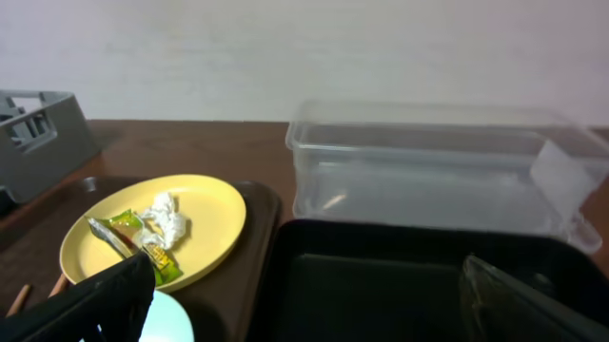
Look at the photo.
From the middle of the image, which direction, right or left, should a sideways sweep go so that it meets the yellow plate at (210,200) on its way to the border?

Left

Moving the yellow plate at (210,200) away from the photo's centre by pulling: which side is the puller on, right or left?

Left

From the wrist camera's view, which side of the white tissue at (169,219) faces toward the gripper: left or right?

Right

If the white tissue at (169,219) were removed, would the number of items to the left of the gripper, from the camera's view, go down?

Yes

